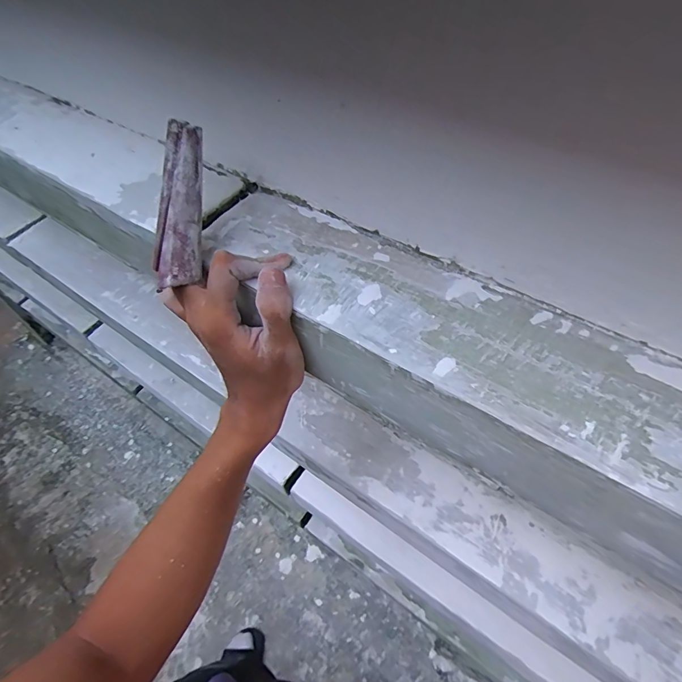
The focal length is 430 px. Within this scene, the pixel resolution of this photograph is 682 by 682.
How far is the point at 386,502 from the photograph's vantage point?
468 mm

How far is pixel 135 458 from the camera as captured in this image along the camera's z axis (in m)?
1.61

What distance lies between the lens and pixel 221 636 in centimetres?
127.6

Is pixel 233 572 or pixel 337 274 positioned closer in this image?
pixel 337 274

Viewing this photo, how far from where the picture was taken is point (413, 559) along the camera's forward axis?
2.300ft

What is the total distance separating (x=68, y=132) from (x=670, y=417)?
0.53 meters

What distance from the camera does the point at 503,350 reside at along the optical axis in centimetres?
24.3

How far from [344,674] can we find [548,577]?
1.11 m

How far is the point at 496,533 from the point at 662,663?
0.535 ft

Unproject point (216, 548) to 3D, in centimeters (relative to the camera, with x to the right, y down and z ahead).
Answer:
(-10.1, 16.9, 34.6)

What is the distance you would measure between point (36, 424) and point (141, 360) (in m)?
1.11

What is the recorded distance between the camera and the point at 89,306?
2.248ft

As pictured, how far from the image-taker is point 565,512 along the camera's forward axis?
0.24m

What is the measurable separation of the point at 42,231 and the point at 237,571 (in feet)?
3.74

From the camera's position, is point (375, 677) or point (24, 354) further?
point (24, 354)

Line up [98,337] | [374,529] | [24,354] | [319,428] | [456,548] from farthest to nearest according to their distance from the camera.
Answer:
[24,354], [98,337], [374,529], [319,428], [456,548]

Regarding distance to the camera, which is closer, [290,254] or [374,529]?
[290,254]

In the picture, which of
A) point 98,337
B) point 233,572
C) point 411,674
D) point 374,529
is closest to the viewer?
point 374,529

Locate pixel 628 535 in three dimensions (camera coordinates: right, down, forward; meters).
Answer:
(0.149, 0.101, 0.221)

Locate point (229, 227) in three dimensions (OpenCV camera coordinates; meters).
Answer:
(-0.084, -0.085, 0.320)

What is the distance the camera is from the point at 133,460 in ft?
5.27

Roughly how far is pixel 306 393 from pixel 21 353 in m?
1.88

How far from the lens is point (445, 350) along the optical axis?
0.24m
